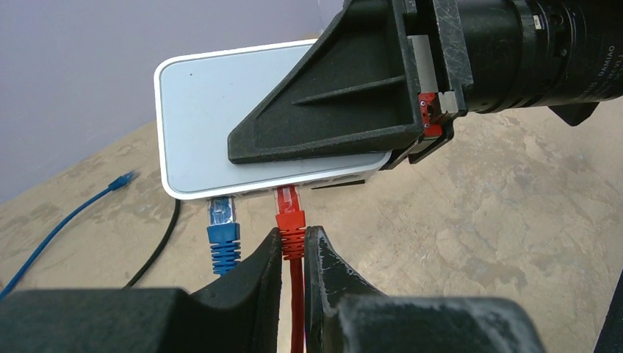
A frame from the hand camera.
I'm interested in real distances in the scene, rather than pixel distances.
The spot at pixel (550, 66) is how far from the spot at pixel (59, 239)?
Approx. 21.3 inches.
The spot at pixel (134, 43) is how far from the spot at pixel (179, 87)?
Approx. 20.8 inches.
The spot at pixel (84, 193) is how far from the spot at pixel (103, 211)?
Approx. 3.0 inches.
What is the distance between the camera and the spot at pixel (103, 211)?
Approx. 17.3 inches.
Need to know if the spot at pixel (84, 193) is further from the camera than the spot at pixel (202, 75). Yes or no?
Yes.
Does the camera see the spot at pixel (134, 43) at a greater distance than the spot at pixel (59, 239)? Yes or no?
Yes.
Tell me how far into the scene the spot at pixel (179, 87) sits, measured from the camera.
Approx. 5.7 inches.
